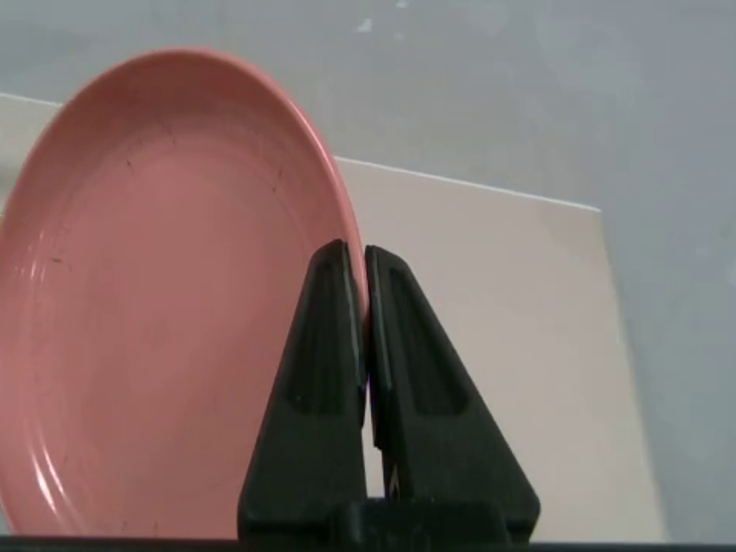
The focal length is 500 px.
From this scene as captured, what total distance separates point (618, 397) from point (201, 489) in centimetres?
49.5

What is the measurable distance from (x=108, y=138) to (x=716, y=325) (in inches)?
37.34

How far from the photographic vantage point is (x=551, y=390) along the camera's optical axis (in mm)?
529

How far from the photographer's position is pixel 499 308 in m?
0.625

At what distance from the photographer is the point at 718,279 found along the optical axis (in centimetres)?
80.9

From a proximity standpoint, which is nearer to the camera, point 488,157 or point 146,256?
point 146,256

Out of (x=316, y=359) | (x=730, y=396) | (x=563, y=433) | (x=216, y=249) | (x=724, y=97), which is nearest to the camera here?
(x=316, y=359)

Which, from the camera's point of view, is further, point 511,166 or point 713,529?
point 713,529

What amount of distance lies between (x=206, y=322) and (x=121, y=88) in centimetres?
8.3

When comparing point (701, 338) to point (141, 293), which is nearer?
point (141, 293)

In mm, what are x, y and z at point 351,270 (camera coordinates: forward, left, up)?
(114, 4, 1)

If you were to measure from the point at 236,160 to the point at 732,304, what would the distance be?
2.962ft

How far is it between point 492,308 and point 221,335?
0.508m

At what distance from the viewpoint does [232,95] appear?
15.0cm

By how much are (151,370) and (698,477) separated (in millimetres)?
1199

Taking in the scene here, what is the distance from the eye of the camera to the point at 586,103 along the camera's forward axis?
706 mm

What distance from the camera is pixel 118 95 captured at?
16.0 cm

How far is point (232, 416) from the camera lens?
0.489 ft

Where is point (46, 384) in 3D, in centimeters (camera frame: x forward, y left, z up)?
(18.1, 12.4, -4.2)

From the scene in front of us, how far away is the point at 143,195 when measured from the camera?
174mm

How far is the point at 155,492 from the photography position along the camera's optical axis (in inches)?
6.08

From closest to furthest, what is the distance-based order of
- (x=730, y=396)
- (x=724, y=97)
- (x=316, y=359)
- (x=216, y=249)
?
(x=316, y=359), (x=216, y=249), (x=724, y=97), (x=730, y=396)

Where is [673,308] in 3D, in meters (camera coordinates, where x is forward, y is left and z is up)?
(0.852, -0.488, -0.053)
